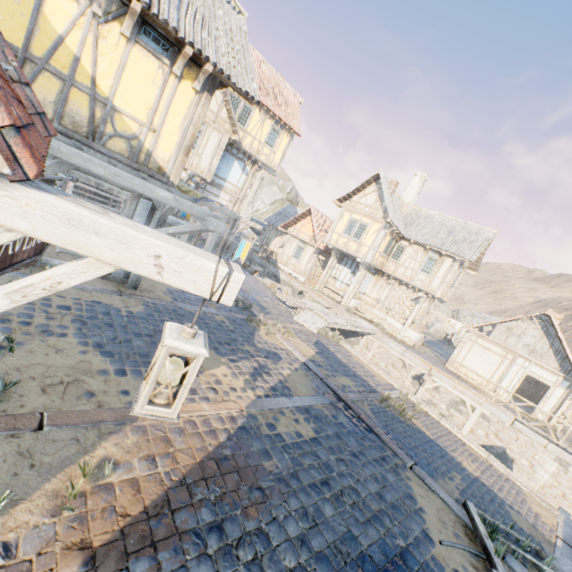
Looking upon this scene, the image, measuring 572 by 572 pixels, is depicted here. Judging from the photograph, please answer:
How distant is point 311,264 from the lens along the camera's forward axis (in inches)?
1003

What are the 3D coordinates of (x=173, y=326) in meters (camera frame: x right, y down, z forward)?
(-0.73, 0.26, 1.86)

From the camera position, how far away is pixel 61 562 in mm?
2354

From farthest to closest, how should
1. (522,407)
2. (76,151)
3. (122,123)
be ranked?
1. (522,407)
2. (122,123)
3. (76,151)

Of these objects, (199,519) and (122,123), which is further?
(122,123)

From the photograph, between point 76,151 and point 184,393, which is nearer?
point 184,393

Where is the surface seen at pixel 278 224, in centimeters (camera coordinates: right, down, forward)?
(-83, -670, 3131)

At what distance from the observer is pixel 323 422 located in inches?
241

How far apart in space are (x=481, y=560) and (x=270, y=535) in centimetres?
377

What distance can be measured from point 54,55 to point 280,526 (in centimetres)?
874

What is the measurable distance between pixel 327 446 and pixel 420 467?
2.54m

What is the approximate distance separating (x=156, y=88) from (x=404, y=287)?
20368mm

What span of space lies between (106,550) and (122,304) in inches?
205

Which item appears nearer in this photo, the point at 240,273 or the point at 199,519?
the point at 240,273

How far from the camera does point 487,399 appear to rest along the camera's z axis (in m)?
15.4

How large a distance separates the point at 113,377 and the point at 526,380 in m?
27.4

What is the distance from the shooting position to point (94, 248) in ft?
4.29

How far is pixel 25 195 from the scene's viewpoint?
1174 mm

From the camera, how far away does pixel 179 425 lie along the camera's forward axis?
4.23m

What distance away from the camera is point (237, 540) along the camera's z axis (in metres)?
3.14

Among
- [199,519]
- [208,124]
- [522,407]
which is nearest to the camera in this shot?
[199,519]

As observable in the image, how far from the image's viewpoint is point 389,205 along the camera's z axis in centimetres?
1980

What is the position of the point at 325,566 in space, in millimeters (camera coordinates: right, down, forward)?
(463, 3259, 3326)
